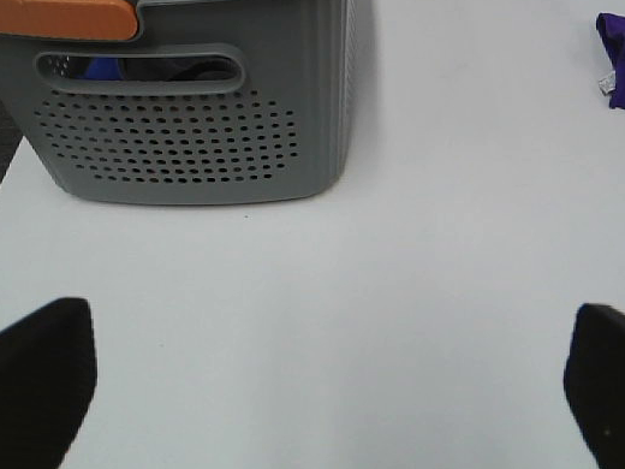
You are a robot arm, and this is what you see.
Now find how far the smooth white table at (435, 224) is from the grey perforated basket at (195, 129). Roughly 17.5 centimetres
What's the distance to the smooth white table at (435, 224) from the camera position? Roughly 41.1 centimetres
How far from the spot at pixel (188, 339) is the spot at pixel (268, 289)? Roughly 5.8 centimetres
What's farther from the viewpoint: the grey perforated basket at (195, 129) or the spot at pixel (180, 215)? The spot at pixel (180, 215)
Which is farther out, the spot at pixel (188, 339) or the spot at pixel (47, 206)? The spot at pixel (47, 206)
